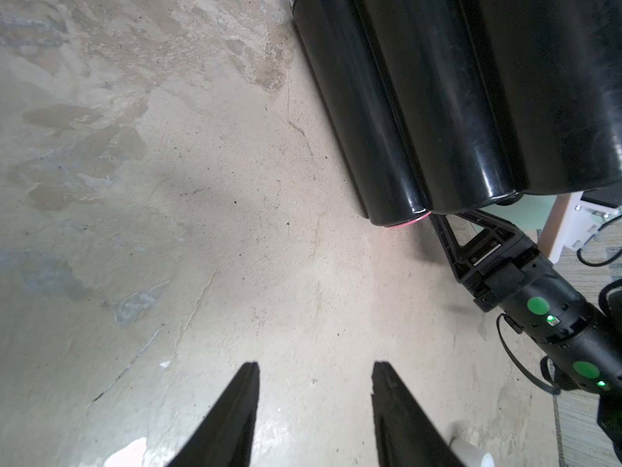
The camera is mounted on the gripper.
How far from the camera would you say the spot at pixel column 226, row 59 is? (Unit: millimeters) Maybe 188 millimeters.
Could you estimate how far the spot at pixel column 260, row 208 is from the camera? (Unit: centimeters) The depth is 18.9 centimeters.
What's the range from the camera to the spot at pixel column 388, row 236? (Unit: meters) 0.270 meters, roughly.
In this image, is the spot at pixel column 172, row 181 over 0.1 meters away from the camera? Yes
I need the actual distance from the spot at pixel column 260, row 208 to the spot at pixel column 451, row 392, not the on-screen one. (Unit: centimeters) That's roughly 29.7 centimeters.
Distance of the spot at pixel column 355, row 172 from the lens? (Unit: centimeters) That's 23.3 centimeters.
